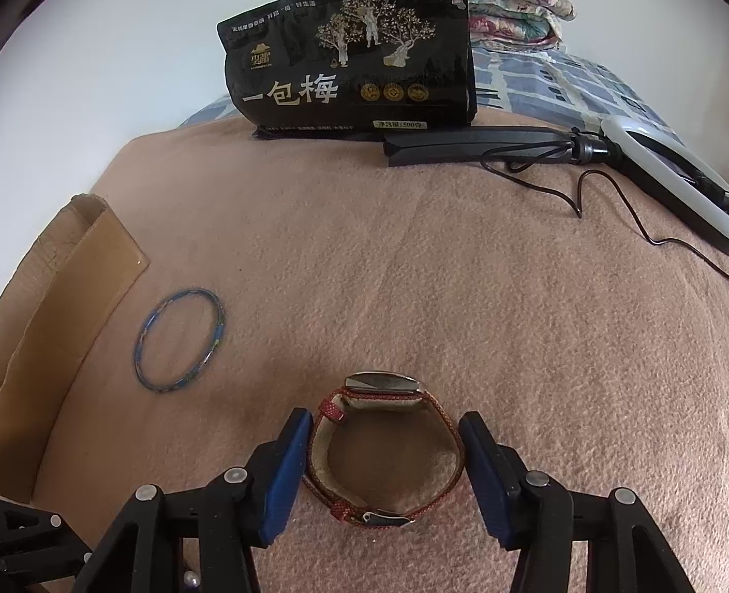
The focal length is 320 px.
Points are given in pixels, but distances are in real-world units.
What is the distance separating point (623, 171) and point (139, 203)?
20.02 inches

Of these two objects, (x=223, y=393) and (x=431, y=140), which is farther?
(x=431, y=140)

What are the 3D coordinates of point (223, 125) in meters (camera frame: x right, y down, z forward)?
(-0.195, -0.239, 0.363)

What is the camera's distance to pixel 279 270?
0.604 feet

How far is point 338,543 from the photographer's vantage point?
3.77 inches

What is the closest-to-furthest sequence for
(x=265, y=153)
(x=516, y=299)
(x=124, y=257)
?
(x=516, y=299) → (x=124, y=257) → (x=265, y=153)

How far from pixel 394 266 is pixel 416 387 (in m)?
0.08

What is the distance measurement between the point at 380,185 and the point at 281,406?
0.536 ft

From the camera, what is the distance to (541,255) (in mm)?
167

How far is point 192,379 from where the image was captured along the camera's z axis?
14.8cm

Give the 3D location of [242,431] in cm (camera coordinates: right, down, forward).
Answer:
(-5.7, 6.0, 12.9)

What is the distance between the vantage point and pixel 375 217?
0.20 meters

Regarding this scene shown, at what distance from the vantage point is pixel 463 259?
171 mm

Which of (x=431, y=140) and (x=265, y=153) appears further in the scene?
(x=265, y=153)

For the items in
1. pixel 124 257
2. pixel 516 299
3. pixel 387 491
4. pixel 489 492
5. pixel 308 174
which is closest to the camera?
pixel 489 492

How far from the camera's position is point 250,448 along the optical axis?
12.4cm

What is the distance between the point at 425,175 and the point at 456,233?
67 mm

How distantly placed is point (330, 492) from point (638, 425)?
0.471 feet

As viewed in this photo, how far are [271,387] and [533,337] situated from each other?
12.7 centimetres

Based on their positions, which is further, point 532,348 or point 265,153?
point 265,153

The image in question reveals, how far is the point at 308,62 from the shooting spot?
8.78 inches

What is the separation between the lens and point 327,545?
0.10 meters

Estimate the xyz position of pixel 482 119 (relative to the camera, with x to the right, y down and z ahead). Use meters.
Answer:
(0.113, -0.180, 0.266)
